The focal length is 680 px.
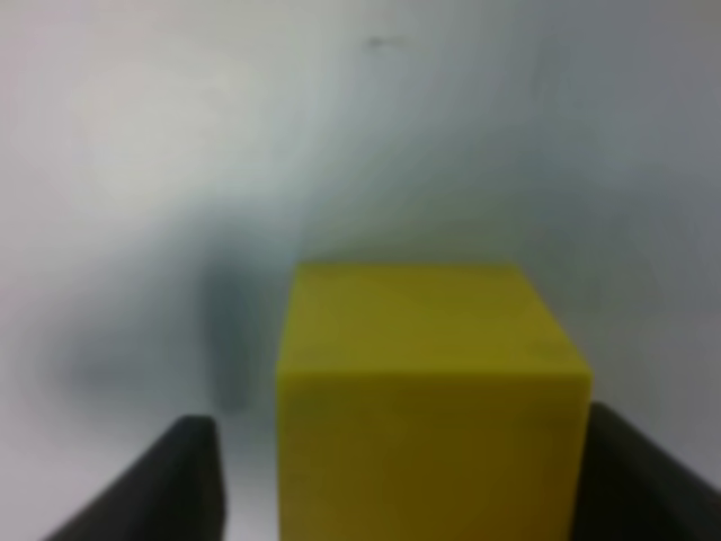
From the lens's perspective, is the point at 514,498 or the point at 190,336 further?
the point at 190,336

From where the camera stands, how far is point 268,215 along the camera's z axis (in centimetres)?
13.5

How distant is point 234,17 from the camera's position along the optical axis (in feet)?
0.403

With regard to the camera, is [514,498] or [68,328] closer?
[514,498]

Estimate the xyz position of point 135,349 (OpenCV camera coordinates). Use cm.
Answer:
(-4.7, 1.6, 14.4)

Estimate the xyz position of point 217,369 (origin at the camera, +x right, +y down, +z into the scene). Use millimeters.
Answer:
(-31, 21, 146)

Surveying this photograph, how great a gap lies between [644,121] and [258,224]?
0.250 feet

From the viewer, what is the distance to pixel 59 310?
0.457 ft

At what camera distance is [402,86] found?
0.129 m

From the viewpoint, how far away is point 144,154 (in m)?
0.130

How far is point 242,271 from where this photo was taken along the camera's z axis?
0.455ft

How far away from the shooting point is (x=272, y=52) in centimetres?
12.4

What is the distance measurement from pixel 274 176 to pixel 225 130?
1.2cm

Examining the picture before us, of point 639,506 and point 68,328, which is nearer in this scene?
point 639,506

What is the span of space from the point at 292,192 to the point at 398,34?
0.035 meters

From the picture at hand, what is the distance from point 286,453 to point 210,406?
5.0 centimetres

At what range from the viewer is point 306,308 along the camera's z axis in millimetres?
120
